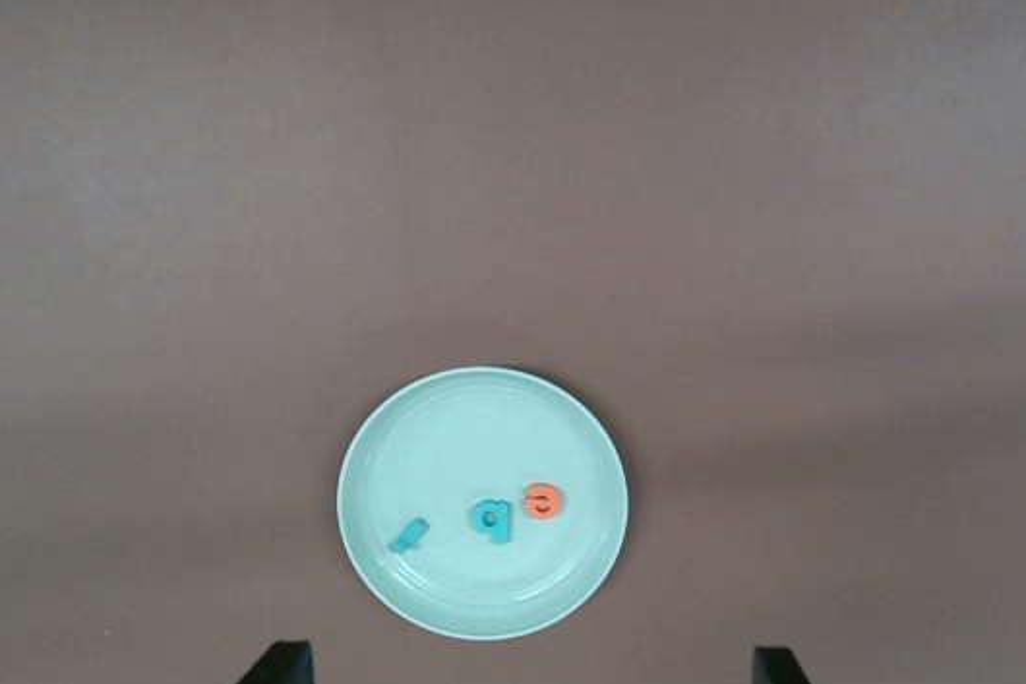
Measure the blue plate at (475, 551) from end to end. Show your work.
Actual size ≈ 19.8 cm
Opposite edges: (337, 503), (626, 503)
Apparent size = 626 - 337 = 289 px
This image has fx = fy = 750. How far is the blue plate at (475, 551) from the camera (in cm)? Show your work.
Distance = focal length * actual size / apparent size = 750 * 19.8 / 289 = 51.4 cm
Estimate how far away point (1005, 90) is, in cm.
49.2
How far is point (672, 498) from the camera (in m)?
0.544
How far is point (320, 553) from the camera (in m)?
0.542
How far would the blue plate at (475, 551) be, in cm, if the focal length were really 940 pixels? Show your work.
Distance = focal length * actual size / apparent size = 940 * 19.8 / 289 = 64.4 cm
